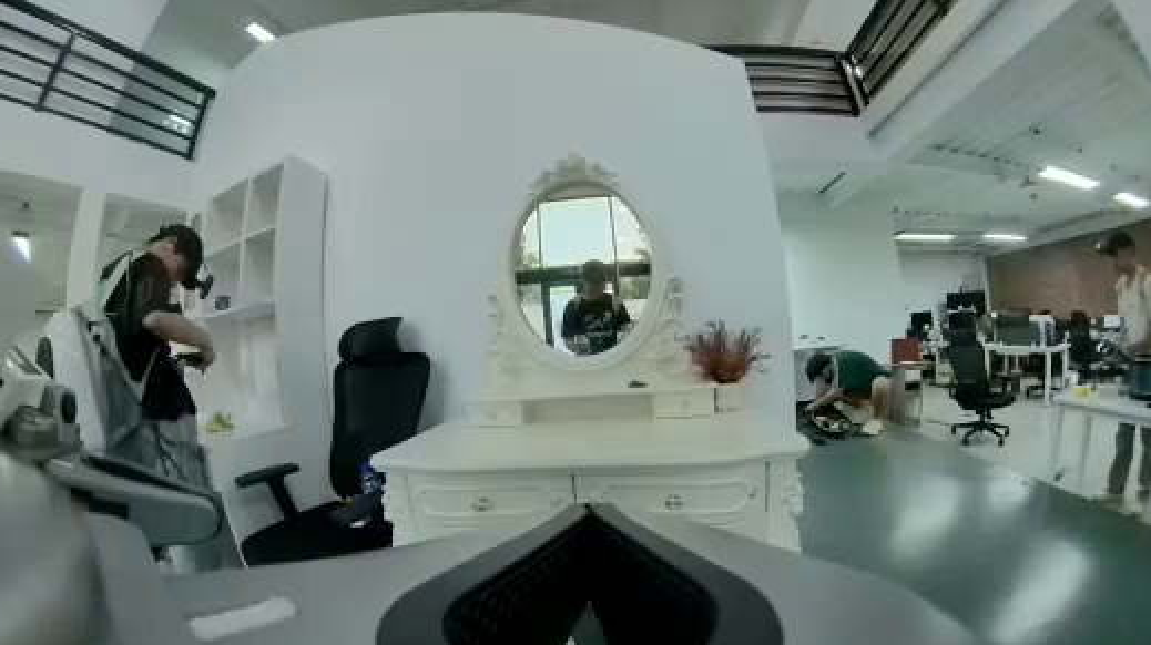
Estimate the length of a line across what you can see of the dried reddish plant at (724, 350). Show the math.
Physical span ~ 20.4 cm
Edge pixels: (695, 363), (759, 337)
Span in pixels = sqrt((759 - 695)**2 + (363 - 337)**2) = 69 px
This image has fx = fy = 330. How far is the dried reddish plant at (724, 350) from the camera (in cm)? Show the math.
Depth = focal length * physical span / span in pixels = 330 * 20.4 / 69 = 97.6 cm
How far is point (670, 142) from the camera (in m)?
1.04
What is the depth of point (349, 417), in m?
1.11
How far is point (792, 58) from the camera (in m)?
2.33
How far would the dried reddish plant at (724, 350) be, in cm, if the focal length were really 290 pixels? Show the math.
Depth = focal length * physical span / span in pixels = 290 * 20.4 / 69 = 85.7 cm
